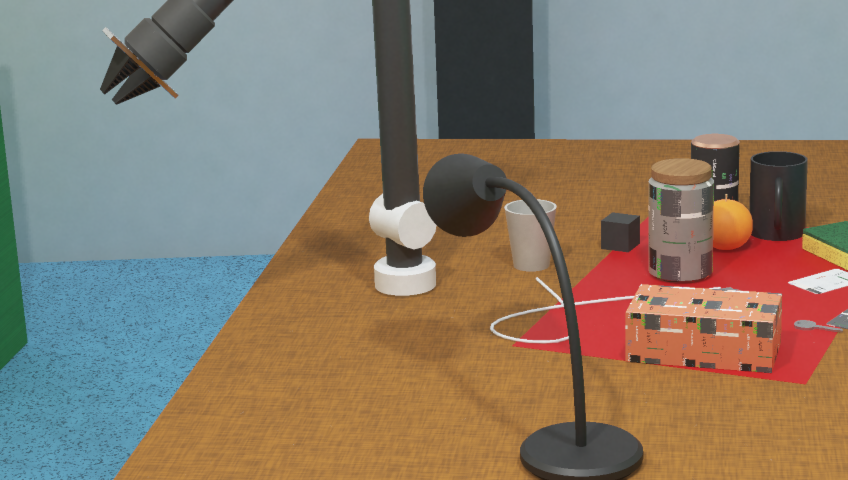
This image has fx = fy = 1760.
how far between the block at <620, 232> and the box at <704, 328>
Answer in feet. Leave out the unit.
1.4
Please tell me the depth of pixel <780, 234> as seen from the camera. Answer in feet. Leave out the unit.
7.8
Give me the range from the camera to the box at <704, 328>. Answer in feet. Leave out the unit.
6.4
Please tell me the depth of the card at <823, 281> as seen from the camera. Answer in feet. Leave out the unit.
7.3
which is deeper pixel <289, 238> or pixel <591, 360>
pixel <289, 238>
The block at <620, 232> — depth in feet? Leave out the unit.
7.7
